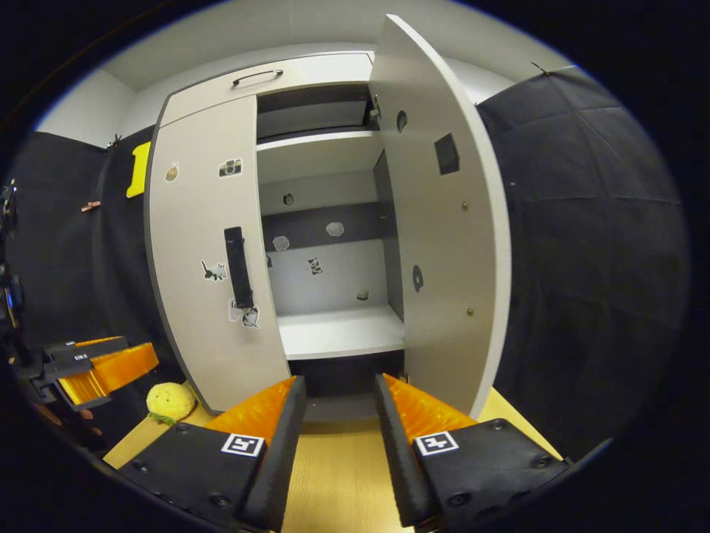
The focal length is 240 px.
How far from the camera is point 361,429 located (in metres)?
0.493

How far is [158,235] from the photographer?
0.336m

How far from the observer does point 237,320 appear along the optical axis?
0.398 metres

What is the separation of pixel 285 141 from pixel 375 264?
46.8 cm

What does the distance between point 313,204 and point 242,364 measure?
21.01 inches

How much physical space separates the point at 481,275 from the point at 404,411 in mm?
127

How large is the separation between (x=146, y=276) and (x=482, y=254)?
3.301 ft

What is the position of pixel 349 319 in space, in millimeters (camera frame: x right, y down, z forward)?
(-13, 158, 609)

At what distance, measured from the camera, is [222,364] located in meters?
0.402

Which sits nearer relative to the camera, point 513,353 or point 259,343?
point 259,343

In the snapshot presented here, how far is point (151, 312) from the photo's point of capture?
65.1cm

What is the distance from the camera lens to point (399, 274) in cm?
54.7

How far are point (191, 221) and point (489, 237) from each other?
0.461 metres

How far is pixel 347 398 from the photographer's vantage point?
504 mm

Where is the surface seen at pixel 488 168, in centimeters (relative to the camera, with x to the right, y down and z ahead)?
(9.6, -7.9, 13.5)

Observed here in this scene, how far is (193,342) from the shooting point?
0.378 meters

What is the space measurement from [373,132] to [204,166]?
358 mm

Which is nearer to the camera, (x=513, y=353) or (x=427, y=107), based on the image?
(x=427, y=107)

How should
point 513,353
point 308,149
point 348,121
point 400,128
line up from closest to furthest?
point 400,128 → point 308,149 → point 348,121 → point 513,353

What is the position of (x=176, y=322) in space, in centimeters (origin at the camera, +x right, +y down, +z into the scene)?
(-35.6, 12.6, 36.3)

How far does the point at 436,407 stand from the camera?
0.090 m

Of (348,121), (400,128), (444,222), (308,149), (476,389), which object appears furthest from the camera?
(348,121)

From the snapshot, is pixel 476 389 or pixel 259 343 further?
pixel 259 343
